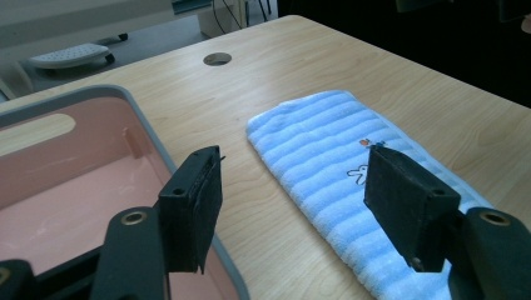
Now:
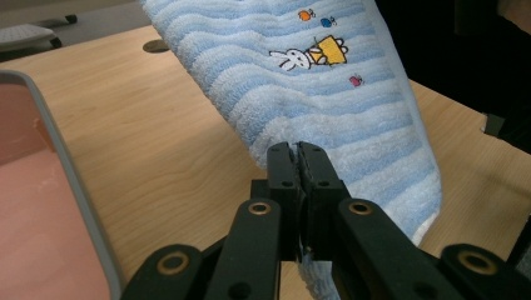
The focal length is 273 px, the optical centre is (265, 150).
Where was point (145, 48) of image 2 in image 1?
[205, 61]
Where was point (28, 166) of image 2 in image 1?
[115, 171]
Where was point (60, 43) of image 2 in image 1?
[114, 58]
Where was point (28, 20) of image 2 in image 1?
[90, 39]
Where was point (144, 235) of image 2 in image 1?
[225, 240]
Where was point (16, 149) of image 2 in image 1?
[106, 155]
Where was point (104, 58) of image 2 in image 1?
[170, 71]
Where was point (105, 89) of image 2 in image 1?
[174, 100]
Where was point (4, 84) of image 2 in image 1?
[104, 97]
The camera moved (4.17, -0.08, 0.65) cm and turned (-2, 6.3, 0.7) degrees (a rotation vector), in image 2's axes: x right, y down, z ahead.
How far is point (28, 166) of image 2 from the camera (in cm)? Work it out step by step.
Match in image 1: (115, 171)
Lens distortion: small
With the camera's turn undone = (115, 171) rotated by (2, -6.3, -0.7) degrees = (74, 165)
Shift in x = 74 − 28 = 46 px
Pixels from centre = 74 − 265 = -191 px
Depth = (focal length × move right − pixels from centre × move ahead) / shift = (273 × 4.17 − (-191) × 0.65) / 46 = (1138.41 − (-124.15)) / 46 = 1262.56 / 46 = 27.4 cm
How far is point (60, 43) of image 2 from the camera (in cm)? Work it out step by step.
Match in image 1: (114, 58)
Lens distortion: small
With the camera's turn undone = (114, 58) rotated by (2, -6.3, -0.7) degrees = (68, 42)
Shift in x = 68 − 60 = 8 px, too small to triangulate
Estimated depth ≈ 157.9 cm
